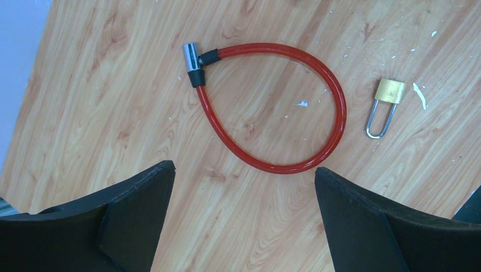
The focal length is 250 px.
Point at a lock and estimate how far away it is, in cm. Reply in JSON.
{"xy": [391, 88], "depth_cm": 28.6}
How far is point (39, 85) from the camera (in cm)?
46.4
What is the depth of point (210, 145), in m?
0.376
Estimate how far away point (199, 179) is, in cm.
38.7
